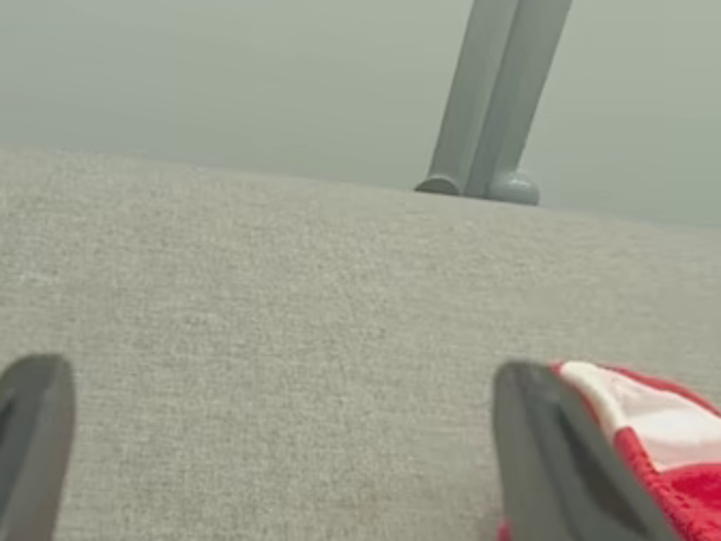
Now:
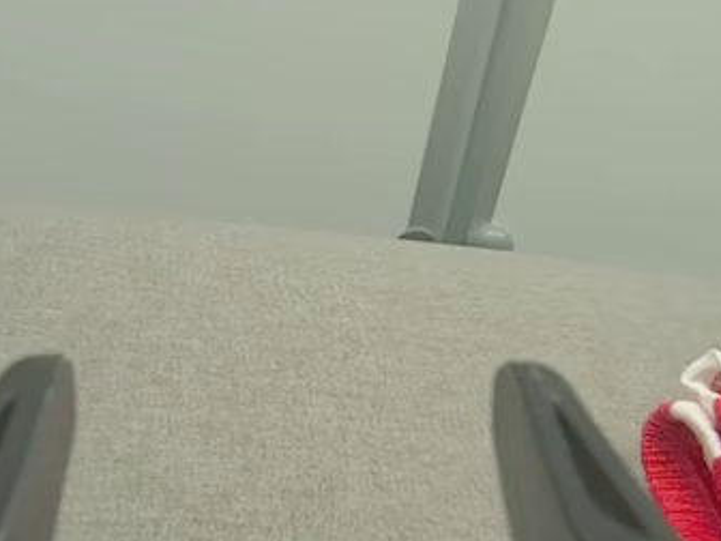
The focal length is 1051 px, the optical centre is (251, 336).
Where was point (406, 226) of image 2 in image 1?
[427, 174]
